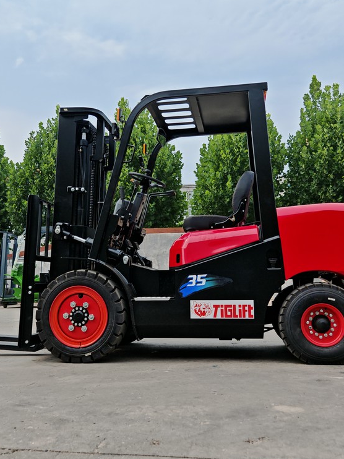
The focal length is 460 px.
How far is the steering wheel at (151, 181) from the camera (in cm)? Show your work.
Edge pixels: (128, 175), (165, 185)
Actual size ≈ 33.7 cm
Apparent size = √((165 - 128)² + (185 - 175)²) = 38 px
Depth = focal length · actual size / apparent size = 460 · 33.7 / 38 = 407.9 cm
